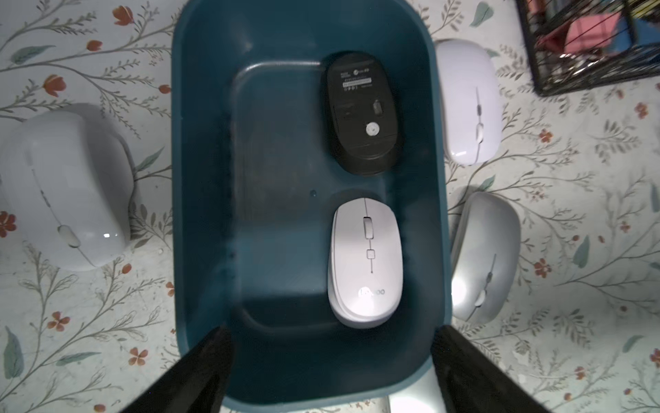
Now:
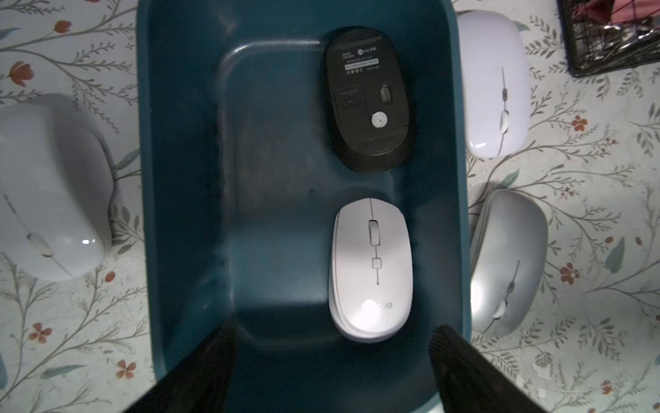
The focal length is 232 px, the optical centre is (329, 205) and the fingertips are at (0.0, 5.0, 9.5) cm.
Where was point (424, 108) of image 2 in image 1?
[410, 120]
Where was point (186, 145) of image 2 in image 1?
[205, 149]
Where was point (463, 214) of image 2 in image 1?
[443, 213]
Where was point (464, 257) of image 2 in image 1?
[445, 250]
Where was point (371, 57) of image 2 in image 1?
[365, 76]
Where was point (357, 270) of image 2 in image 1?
[353, 260]
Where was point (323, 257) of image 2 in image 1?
[323, 251]
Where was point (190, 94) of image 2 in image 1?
[209, 105]
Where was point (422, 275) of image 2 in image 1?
[411, 266]
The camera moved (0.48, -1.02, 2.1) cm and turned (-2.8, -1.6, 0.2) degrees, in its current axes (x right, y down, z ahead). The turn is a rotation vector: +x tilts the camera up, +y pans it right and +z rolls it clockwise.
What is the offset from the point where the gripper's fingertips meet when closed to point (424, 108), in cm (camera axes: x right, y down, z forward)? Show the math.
In image 1: (410, 120)
Lens distortion: small
With the camera's turn undone = (410, 120) rotated by (2.8, 1.6, -0.2) degrees = (419, 106)
Parallax in x = 419 - 424 = -5 px, too small to triangulate
Depth ≈ 14.8 cm
Right of the camera ≈ 6.1 cm
Down from the camera ≈ -5.8 cm
From the fingertips = (right, down, depth) - fingertips = (6.1, -5.8, 14.8) - (0.0, 5.0, 9.5) = (6.1, -10.8, 5.3) cm
Between the fingers? no
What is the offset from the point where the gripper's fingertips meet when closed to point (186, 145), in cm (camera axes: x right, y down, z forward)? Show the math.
In image 1: (205, 149)
Lens distortion: small
With the camera's turn undone = (205, 149) rotated by (2.8, 1.6, -0.2) degrees = (211, 138)
Parallax in x = 211 - 186 = 25 px
Pixels from centre = 211 - 329 = -118 px
Depth = (focal length × move right - pixels from centre × move ahead) / parallax = (232 × 0.48 - (-118) × 2.1) / 25 = (111.36 - (-247.8)) / 25 = 359.16 / 25 = 14.4 cm
Right of the camera ≈ -8.9 cm
Down from the camera ≈ -3.5 cm
From the fingertips = (right, down, depth) - fingertips = (-8.9, -3.5, 14.4) - (0.0, 5.0, 9.5) = (-8.9, -8.5, 4.9) cm
Between the fingers? no
